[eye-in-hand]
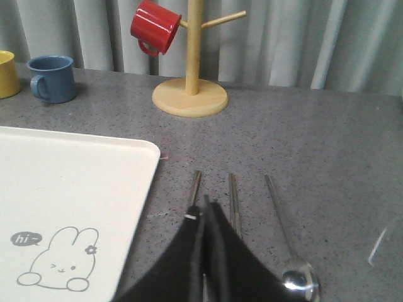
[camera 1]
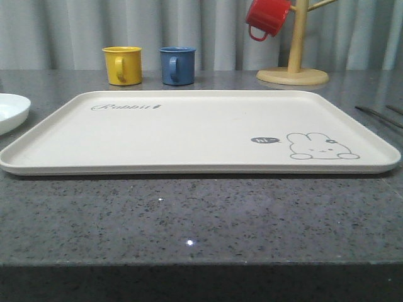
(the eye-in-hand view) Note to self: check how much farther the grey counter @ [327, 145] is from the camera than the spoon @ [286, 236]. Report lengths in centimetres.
15.4
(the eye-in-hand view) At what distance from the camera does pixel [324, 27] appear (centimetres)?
62.6
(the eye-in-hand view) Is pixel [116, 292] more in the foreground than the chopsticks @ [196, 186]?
yes
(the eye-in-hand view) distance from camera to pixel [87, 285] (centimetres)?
28.9
